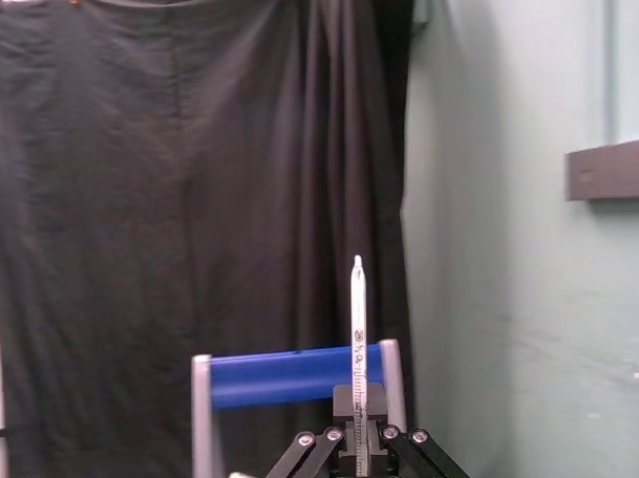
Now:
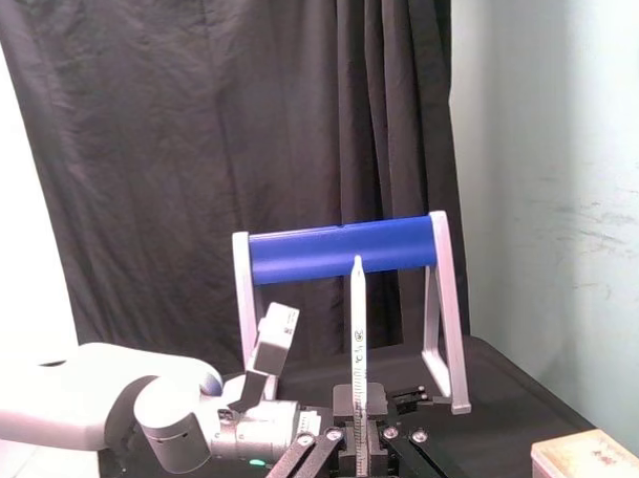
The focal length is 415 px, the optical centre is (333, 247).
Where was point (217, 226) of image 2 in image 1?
[172, 308]
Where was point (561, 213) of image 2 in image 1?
[500, 321]
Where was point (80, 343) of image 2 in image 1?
[6, 425]
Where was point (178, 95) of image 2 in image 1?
[146, 179]
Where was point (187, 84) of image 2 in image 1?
[155, 169]
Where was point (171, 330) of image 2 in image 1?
[112, 413]
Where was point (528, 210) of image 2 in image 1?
[471, 313]
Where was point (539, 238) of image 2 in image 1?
[481, 341]
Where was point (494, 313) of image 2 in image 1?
[440, 405]
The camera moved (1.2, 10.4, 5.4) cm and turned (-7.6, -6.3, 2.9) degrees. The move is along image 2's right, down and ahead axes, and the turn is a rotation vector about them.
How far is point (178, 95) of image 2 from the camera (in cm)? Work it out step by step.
Same point in image 1: (146, 179)
Lens distortion: small
Corrected for the turn = (146, 179) rotated by (7.6, 6.3, -2.9) degrees = (190, 134)
Parallax in y = 134 - 95 = 39 px
Pixels from centre = 134 - 247 = -113 px
Depth = (focal length * move down - pixels from centre * move ahead) / parallax = (415 * 10.4 - (-113) * 5.4) / 39 = (4316 - (-610.2)) / 39 = 4926.2 / 39 = 126.3 cm
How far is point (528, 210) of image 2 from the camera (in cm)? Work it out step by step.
Same point in image 1: (471, 313)
Lens distortion: small
Corrected for the turn = (471, 313) rotated by (7.6, 6.3, -2.9) degrees = (524, 251)
Parallax in y = 251 - 210 = 41 px
Pixels from centre = 251 - 247 = 4 px
Depth = (focal length * move down - pixels from centre * move ahead) / parallax = (415 * 10.4 - 4 * 5.4) / 41 = (4316 - 21.6) / 41 = 4294.4 / 41 = 104.7 cm
